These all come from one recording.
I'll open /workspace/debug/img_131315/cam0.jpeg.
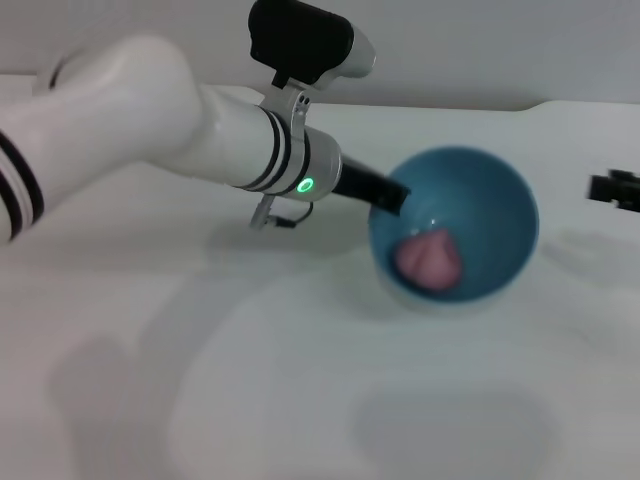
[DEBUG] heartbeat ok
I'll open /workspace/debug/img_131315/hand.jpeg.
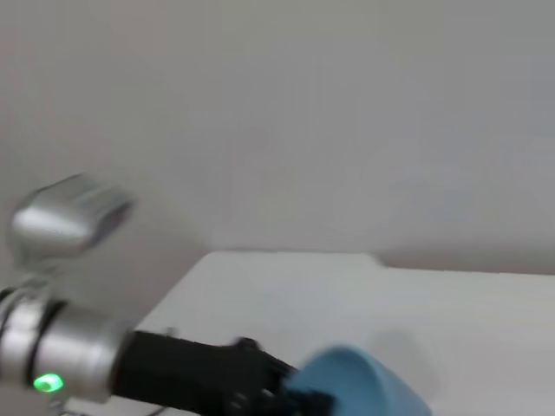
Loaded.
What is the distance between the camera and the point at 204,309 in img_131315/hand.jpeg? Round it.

79 centimetres

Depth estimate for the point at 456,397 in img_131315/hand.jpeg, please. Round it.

43 centimetres

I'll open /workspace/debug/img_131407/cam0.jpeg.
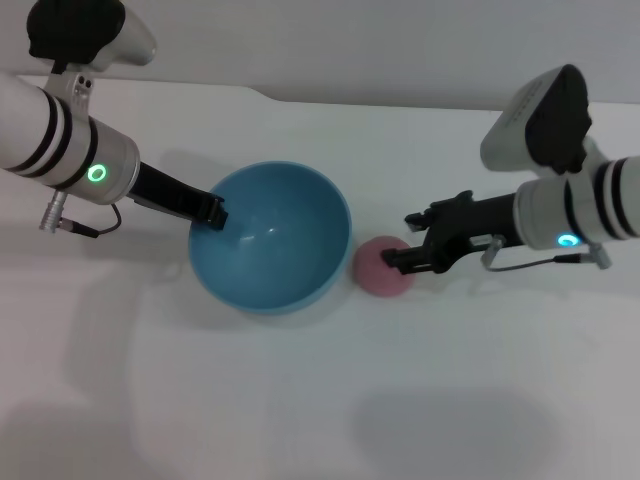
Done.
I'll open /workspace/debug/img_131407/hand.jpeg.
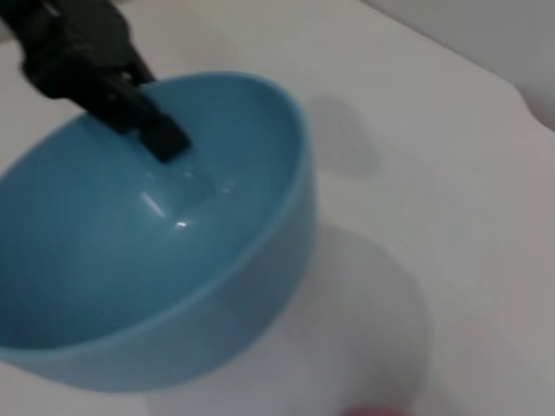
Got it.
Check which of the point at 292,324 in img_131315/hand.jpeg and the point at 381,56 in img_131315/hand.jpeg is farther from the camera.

the point at 292,324 in img_131315/hand.jpeg

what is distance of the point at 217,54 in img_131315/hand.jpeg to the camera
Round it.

54 centimetres

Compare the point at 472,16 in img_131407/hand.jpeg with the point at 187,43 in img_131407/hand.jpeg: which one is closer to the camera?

the point at 472,16 in img_131407/hand.jpeg

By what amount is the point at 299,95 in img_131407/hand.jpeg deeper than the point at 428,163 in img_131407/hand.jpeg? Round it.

8 centimetres

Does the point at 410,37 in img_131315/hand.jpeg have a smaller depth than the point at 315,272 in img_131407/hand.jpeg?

no

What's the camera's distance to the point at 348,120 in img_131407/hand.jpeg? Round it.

43 centimetres

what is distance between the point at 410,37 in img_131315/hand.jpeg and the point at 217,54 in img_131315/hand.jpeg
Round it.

21 centimetres

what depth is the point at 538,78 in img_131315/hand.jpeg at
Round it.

38 centimetres

